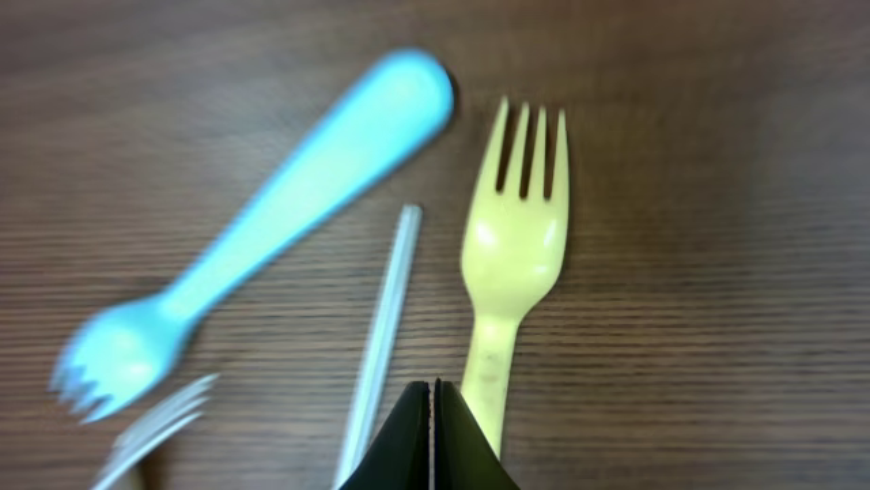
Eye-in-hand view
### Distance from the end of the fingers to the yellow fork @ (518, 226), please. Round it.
Approximately 0.05m.

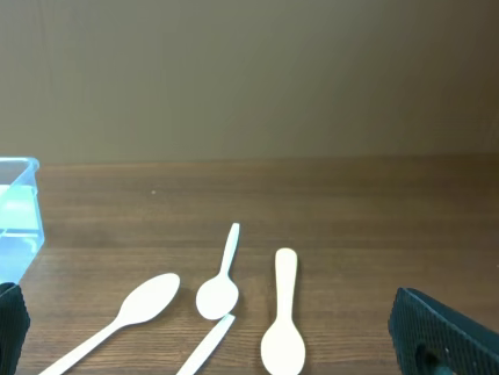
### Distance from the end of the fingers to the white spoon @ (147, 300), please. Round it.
Approximately 0.27m.

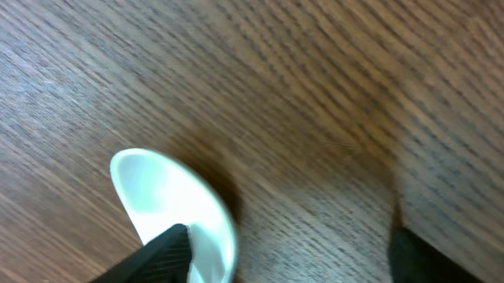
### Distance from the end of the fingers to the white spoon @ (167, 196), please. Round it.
Approximately 0.04m.

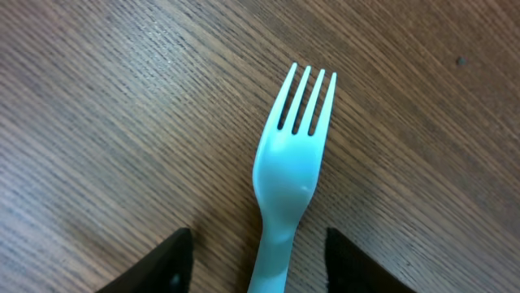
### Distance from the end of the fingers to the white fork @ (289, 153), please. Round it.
Approximately 0.03m.

